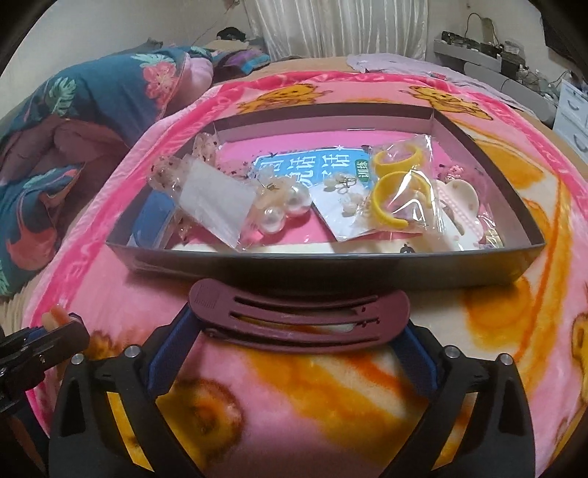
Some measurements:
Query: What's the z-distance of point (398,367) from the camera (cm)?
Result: ~8.7cm
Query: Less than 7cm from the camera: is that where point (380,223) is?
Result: No
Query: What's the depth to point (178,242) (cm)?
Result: ~16.5cm
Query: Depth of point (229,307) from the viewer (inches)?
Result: ~4.1in
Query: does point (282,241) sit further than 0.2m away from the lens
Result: No
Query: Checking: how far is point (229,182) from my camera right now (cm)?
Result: ~13.7cm
